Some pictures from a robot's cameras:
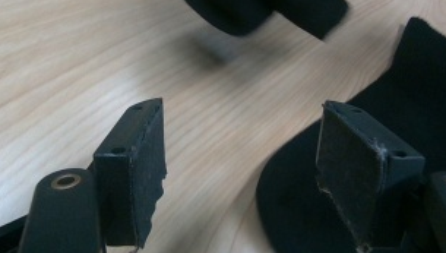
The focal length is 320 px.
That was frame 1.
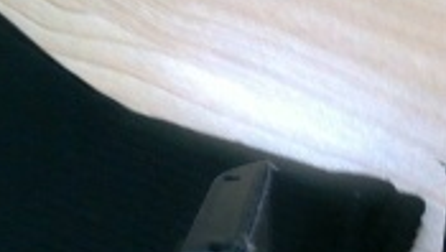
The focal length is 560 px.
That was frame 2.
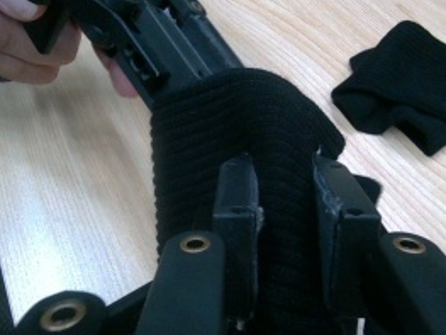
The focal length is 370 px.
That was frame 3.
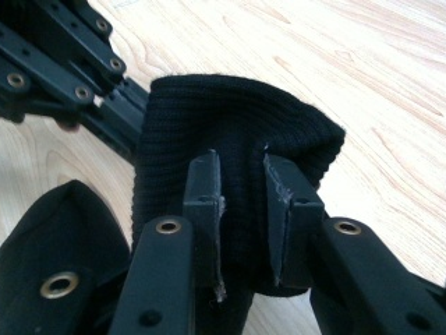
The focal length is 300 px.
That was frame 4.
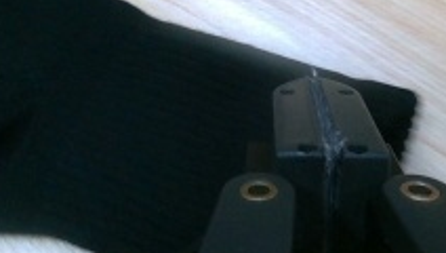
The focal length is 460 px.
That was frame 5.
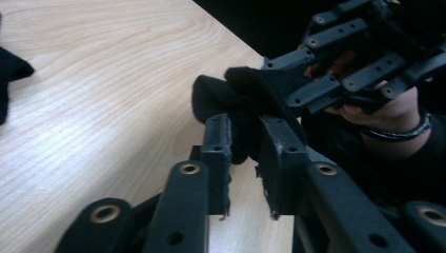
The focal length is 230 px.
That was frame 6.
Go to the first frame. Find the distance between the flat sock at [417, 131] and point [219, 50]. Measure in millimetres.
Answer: Around 136 millimeters, point to point.
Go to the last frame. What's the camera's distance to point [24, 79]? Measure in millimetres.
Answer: 158 millimeters, roughly.
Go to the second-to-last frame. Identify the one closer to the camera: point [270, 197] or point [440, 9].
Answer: Point [270, 197] is the nearer one.
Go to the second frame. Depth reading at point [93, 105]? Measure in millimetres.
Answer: It's 187 millimeters away.
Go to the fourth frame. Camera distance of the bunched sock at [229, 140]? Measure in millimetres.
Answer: Approximately 94 millimeters.
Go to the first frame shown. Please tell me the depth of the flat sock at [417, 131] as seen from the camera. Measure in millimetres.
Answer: I'd estimate 205 millimeters.
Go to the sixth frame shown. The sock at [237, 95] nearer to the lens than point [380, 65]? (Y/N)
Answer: Y
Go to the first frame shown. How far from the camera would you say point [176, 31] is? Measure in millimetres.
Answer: Close to 198 millimeters.
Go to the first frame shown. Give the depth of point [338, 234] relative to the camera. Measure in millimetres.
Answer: Roughly 150 millimeters.
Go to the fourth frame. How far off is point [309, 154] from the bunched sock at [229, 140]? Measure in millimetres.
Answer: Straight line: 25 millimeters.
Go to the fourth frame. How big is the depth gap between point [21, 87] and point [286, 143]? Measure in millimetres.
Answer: Around 21 millimeters deeper.
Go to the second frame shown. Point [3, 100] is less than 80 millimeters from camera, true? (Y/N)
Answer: N
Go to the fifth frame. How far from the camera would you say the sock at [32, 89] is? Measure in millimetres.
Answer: Close to 146 millimeters.
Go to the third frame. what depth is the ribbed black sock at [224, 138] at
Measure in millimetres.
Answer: Roughly 99 millimeters.
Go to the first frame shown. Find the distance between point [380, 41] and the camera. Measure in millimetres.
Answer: Approximately 265 millimeters.
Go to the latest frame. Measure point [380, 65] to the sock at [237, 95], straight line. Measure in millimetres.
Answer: roughly 99 millimeters
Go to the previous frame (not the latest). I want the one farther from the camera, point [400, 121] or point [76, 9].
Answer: Point [76, 9], I'd say.
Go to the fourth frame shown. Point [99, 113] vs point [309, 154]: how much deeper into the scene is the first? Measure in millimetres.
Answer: I'd say 39 millimeters.
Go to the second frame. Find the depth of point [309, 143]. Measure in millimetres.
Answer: About 163 millimeters.
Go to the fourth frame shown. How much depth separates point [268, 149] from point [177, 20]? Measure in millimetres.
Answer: About 250 millimeters further away.
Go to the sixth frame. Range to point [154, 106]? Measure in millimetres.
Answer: Around 212 millimeters.
